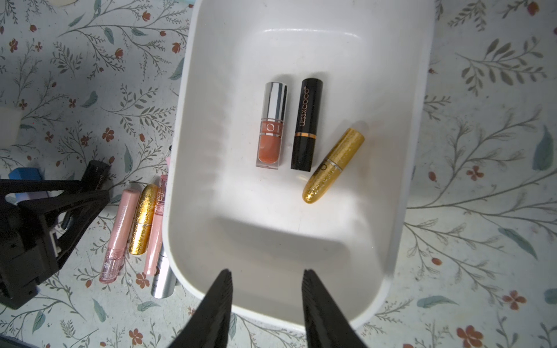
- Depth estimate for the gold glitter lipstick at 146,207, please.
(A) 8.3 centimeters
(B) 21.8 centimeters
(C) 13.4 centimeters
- (B) 21.8 centimeters
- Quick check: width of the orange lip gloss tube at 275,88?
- 2.2 centimeters.
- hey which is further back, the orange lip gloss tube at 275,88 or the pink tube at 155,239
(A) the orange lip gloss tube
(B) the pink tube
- (B) the pink tube
